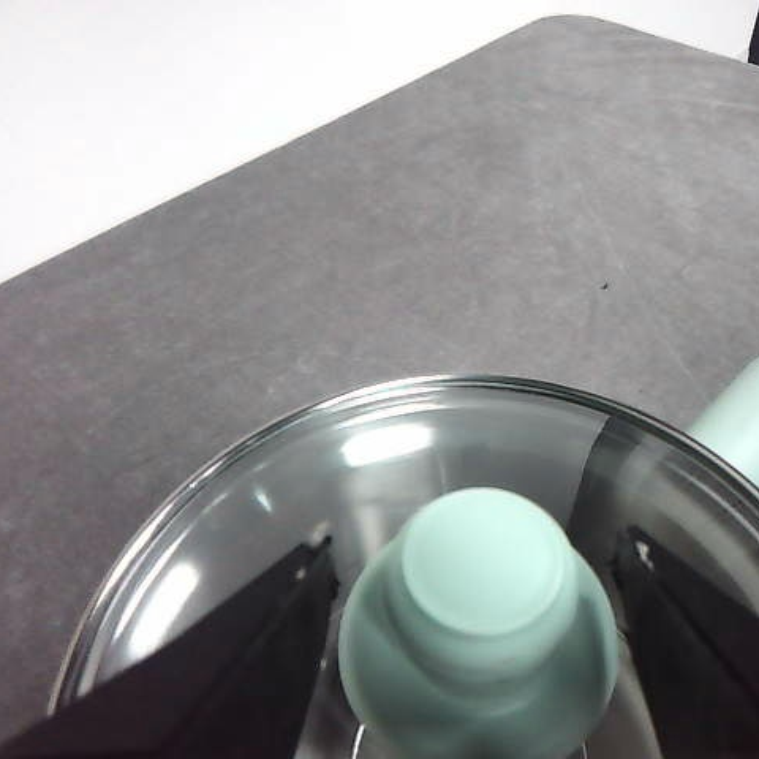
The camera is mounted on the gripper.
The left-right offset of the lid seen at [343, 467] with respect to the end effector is 0.036 m to the left.
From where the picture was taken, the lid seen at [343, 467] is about 0.189 m away.
